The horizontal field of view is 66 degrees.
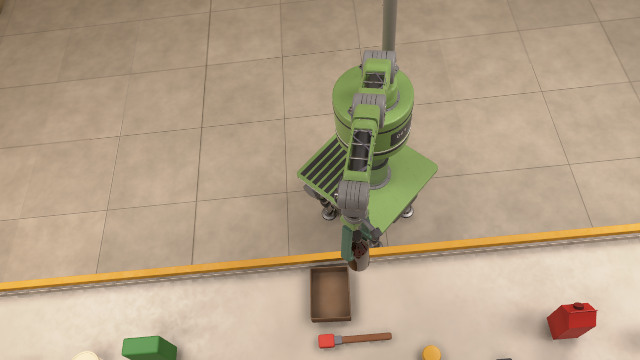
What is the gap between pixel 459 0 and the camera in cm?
396.0

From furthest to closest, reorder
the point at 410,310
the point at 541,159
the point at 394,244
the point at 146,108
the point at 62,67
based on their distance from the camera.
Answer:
the point at 62,67
the point at 146,108
the point at 541,159
the point at 394,244
the point at 410,310

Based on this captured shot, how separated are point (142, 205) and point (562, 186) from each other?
268.1 cm

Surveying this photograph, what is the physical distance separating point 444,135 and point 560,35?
1275 mm

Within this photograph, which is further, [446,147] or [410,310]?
[446,147]

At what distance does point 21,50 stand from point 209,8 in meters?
1.599

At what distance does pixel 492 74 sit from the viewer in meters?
3.554

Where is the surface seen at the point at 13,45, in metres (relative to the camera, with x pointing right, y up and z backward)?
(-2.578, 1.131, -4.168)

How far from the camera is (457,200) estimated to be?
121.26 inches

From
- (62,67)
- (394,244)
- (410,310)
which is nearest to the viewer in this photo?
(410,310)

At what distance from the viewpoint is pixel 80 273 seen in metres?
3.061

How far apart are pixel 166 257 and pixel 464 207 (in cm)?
186.5

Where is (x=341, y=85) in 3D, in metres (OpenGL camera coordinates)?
(0.091, 0.401, -2.100)

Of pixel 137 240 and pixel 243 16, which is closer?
pixel 137 240

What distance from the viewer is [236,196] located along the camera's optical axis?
10.620 feet

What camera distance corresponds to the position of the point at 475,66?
360.5 cm

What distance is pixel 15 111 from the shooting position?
3.789 meters

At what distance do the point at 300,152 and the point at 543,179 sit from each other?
1.564 meters

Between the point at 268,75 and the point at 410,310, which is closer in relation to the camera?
the point at 410,310

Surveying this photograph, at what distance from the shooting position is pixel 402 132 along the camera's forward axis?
2.095 meters

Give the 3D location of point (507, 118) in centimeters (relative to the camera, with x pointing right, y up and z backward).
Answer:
(126.9, 41.6, -335.3)

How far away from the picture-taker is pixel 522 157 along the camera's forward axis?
125.65 inches

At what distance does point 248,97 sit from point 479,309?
7.837 feet
